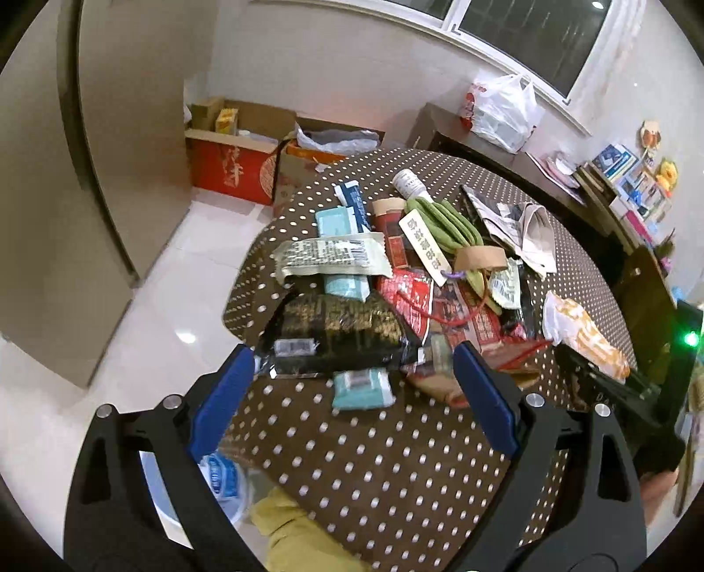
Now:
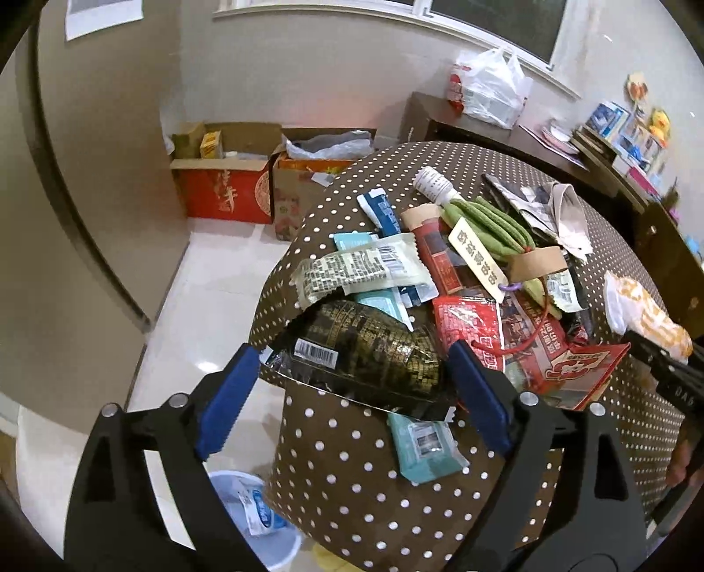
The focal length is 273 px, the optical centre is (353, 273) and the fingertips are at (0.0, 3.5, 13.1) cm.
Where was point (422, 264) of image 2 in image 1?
[384, 256]
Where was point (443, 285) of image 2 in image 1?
[392, 261]
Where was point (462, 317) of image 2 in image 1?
[399, 285]
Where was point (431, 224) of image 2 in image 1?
[394, 214]
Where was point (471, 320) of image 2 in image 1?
[406, 289]
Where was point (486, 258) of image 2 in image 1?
[432, 246]
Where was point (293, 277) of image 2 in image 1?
[274, 253]
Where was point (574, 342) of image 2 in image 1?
[509, 337]
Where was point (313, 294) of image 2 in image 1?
[286, 267]
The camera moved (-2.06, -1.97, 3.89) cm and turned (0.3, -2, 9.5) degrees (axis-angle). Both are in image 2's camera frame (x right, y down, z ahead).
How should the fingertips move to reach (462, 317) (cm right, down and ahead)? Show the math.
Same point in image 1: (399, 285)
Lens distortion: too large to triangulate
Depth ≈ 13.9 cm
Right of the camera ≈ 5.9 cm
Down from the camera ≈ 2.4 cm
Offset = (right, down, depth) - fingertips = (5.9, 2.4, 13.9) - (0.0, 3.5, 13.1) = (5.9, -1.1, 0.8) cm
Between the fingers? no
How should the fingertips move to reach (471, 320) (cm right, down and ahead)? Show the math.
Same point in image 1: (406, 289)
Lens distortion: too large to triangulate
Depth ≈ 13.8 cm
Right of the camera ≈ 6.4 cm
Down from the camera ≈ 2.6 cm
Offset = (right, down, depth) - fingertips = (6.4, 2.6, 13.8) - (0.0, 3.5, 13.1) = (6.4, -0.9, 0.7) cm
Between the fingers? no
